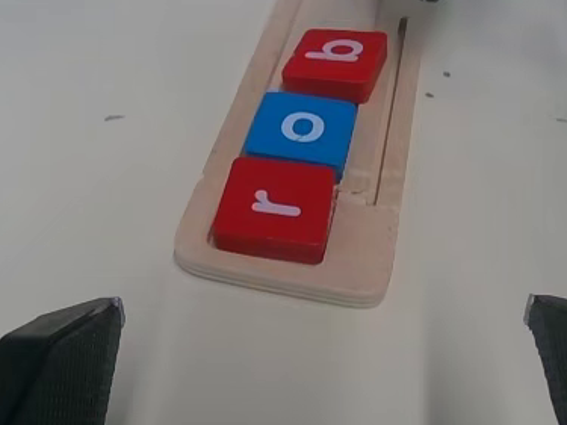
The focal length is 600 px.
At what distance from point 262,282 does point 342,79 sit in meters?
0.086

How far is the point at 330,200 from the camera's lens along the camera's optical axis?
0.175 metres

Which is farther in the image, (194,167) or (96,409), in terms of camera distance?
(194,167)

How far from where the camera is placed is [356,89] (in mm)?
214

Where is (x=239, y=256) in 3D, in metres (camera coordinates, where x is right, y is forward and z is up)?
(-0.012, 0.170, -0.013)

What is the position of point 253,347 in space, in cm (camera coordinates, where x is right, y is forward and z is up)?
(-0.8, 15.8, -3.6)

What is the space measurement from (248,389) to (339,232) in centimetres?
5.4

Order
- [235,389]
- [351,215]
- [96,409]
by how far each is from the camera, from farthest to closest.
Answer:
[351,215]
[235,389]
[96,409]

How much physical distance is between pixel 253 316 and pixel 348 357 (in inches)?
1.11

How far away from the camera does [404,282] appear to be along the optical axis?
173 millimetres

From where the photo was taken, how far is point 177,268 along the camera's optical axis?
0.175 meters

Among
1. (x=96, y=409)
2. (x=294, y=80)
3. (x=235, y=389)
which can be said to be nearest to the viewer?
(x=96, y=409)

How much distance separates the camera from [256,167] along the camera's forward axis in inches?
7.21

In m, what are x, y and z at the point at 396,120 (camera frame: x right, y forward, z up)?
(0.040, 0.214, 0.032)

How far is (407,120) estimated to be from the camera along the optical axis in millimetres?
215

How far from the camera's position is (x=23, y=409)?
0.065 metres

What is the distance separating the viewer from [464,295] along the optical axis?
6.68 inches

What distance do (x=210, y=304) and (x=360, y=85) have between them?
0.316 ft

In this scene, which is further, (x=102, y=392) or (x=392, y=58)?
(x=392, y=58)

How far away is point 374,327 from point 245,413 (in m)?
0.042

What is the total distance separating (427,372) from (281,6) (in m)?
0.181

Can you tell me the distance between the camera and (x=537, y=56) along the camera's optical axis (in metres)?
0.250

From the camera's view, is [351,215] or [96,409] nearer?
[96,409]
